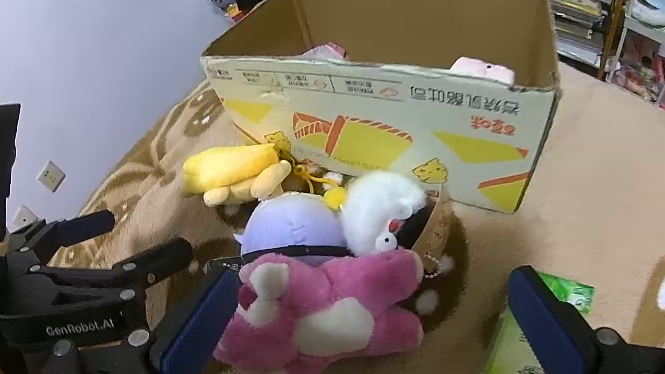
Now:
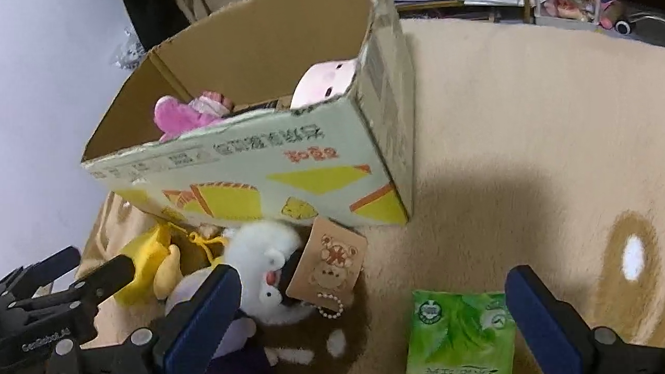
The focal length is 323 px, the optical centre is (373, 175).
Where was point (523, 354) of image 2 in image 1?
hidden
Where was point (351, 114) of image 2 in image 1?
[548, 106]
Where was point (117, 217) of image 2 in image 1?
[184, 131]
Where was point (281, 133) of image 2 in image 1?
[484, 100]
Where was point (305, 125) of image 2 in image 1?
[510, 101]
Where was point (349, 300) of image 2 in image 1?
[447, 265]
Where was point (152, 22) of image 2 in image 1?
out of view
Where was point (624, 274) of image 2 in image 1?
[657, 302]
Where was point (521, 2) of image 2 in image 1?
[597, 64]
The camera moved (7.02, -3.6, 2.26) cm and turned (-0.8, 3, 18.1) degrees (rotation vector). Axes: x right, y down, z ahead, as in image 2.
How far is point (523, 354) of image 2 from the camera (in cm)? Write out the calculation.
In image 1: hidden, so can't triangulate
Depth ≈ 14.3 cm
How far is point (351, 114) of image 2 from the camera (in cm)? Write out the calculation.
In image 1: (548, 106)
Lens distortion: too large to triangulate
Depth ≈ 11.8 cm
